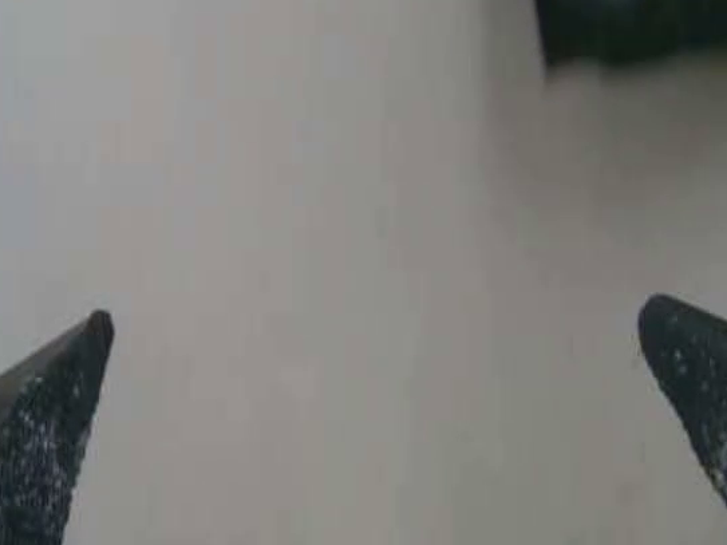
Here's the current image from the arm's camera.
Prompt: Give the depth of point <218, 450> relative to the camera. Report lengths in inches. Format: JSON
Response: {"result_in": 19.2}

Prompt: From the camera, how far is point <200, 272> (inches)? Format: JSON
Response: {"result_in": 17.1}

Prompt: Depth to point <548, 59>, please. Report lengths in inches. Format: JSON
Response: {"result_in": 15.0}

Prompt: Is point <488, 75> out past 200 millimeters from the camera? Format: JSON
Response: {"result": true}

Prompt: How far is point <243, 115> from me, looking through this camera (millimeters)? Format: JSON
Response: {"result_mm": 398}

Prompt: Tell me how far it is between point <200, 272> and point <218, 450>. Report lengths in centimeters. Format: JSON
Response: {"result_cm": 11.4}

